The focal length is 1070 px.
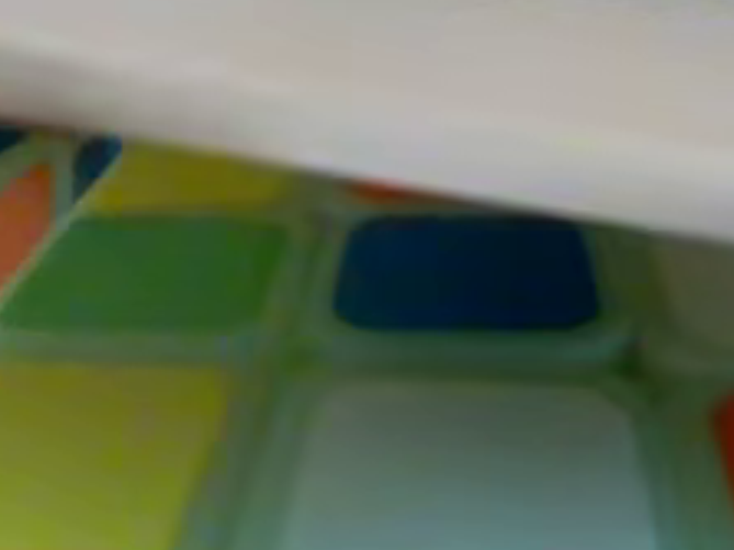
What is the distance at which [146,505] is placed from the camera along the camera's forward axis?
60 millimetres

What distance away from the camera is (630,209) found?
0.038m

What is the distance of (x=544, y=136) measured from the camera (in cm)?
3.7

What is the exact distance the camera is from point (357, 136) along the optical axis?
1.48 inches

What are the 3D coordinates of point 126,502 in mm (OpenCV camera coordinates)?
(-13, 12, 60)

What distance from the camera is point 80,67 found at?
0.037 m

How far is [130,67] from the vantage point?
3.8cm

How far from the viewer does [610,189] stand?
37 millimetres

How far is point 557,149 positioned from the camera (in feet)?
0.122

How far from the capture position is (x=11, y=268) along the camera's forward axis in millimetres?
93
